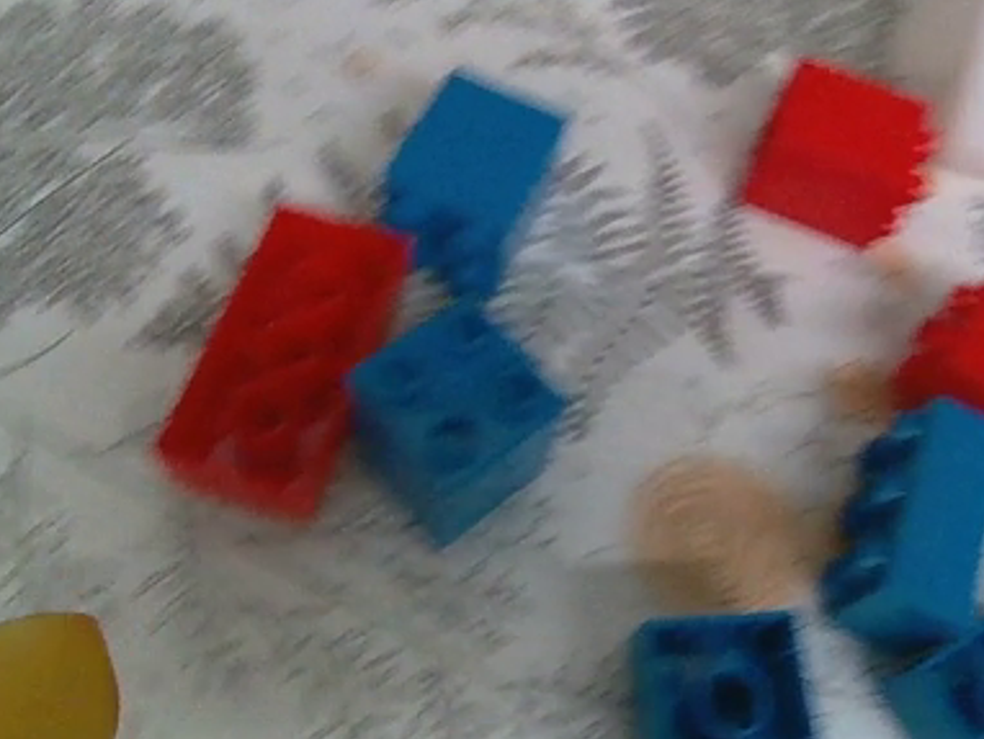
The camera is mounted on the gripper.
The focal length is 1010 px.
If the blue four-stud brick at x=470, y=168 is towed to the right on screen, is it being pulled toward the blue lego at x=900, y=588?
Yes.
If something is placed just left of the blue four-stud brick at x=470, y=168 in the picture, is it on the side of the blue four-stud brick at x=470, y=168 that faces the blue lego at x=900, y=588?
No.
